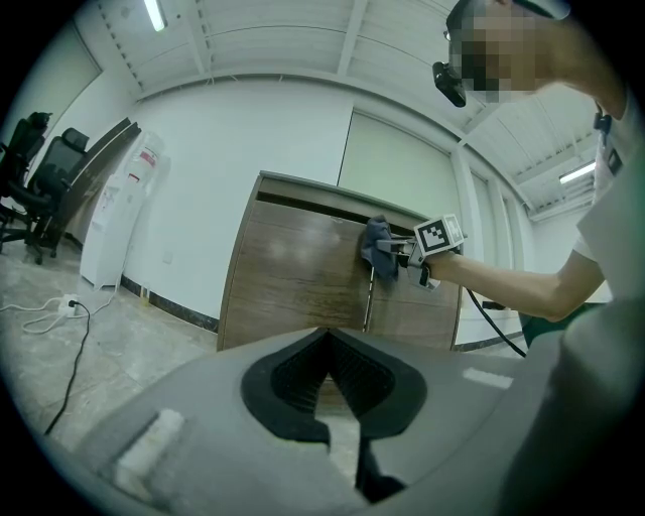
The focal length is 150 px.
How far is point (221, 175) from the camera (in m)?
0.914
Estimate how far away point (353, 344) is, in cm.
8.3
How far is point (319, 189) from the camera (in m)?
0.418
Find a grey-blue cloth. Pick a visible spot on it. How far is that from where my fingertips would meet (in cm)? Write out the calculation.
Where the fingertips would meet: pixel (333, 323), depth ~ 11.0 cm
Grey-blue cloth: pixel (384, 262), depth ~ 37.6 cm
Forward = object depth - fingertip depth = 37.6 - 11.0 = 26.6 cm
Right of the fingertips ~ 15.2 cm
Down from the fingertips ~ -3.1 cm
Distance = sqrt(forward**2 + right**2 + down**2) = sqrt(26.6**2 + 15.2**2 + (-3.1)**2) = 30.8 cm
